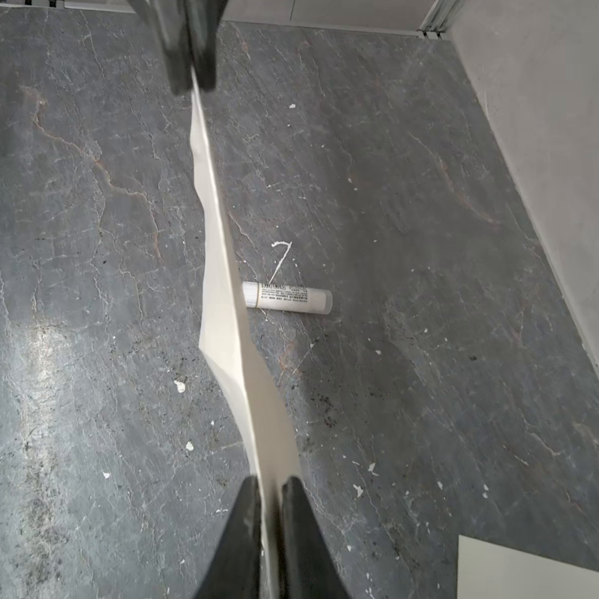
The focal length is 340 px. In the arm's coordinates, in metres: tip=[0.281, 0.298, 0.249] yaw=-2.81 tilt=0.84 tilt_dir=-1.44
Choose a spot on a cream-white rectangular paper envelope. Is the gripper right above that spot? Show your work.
Cream-white rectangular paper envelope: at (542, 575)
Going straight down, the gripper lands at: (269, 491)
Error right in the picture ≈ 0.334 m
Error up in the picture ≈ -0.114 m
Picture right, in the arm's axes = (cos(yaw), sin(yaw)) = (cos(-2.81), sin(-2.81)) = (-0.946, -0.326)
Picture up, in the arm's axes = (-sin(yaw), cos(yaw)) = (0.326, -0.946)
Move = error right * picture right + error up * picture up = 0.334 * (-0.946, -0.326) + (-0.114) * (0.326, -0.946) = (-0.353, -0.001) m
New position = tip + move = (0.281, 0.298) + (-0.353, -0.001) = (-0.072, 0.297) m
Length of the move = sqrt((-0.353)^2 + (-0.001)^2) = 0.353 m
Lined up (within 0.02 m)? 0.353 >= 0.02, so no
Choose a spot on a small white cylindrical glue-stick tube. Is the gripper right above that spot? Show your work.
Small white cylindrical glue-stick tube: at (287, 297)
Going straight down, the gripper lands at: (269, 491)
Error right in the picture ≈ 0.067 m
Error up in the picture ≈ 0.137 m
Picture right, in the arm's axes = (cos(yaw), sin(yaw)) = (cos(-2.81), sin(-2.81)) = (-0.946, -0.326)
Picture up, in the arm's axes = (-sin(yaw), cos(yaw)) = (0.326, -0.946)
Move = error right * picture right + error up * picture up = 0.067 * (-0.946, -0.326) + 0.137 * (0.326, -0.946) = (-0.019, -0.151) m
New position = tip + move = (0.281, 0.298) + (-0.019, -0.151) = (0.262, 0.147) m
Length of the move = sqrt((-0.019)^2 + (-0.151)^2) = 0.152 m
Lined up (within 0.02 m)? 0.152 >= 0.02, so no
